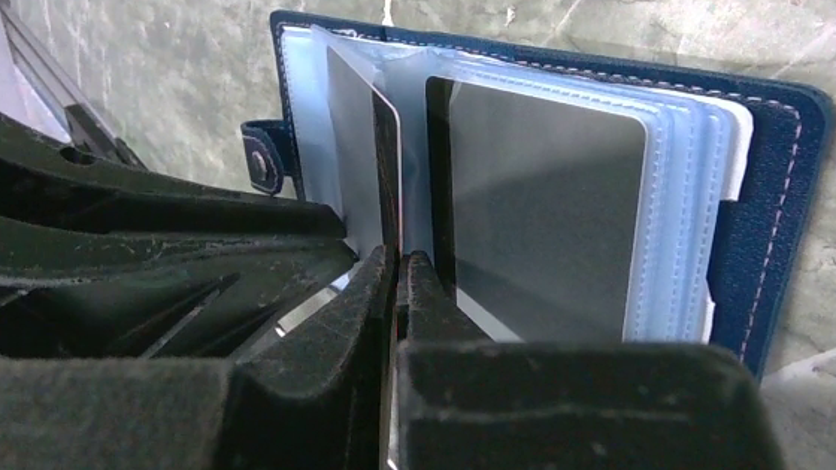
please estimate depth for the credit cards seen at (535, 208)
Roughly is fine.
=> 127 millimeters.
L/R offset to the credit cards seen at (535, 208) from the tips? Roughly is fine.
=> Right 27 millimeters.
